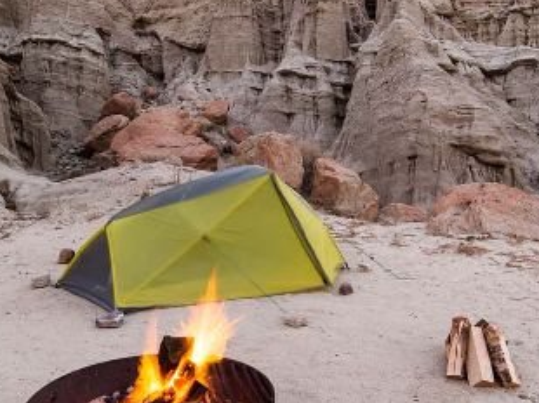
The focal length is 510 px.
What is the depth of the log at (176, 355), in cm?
349.0
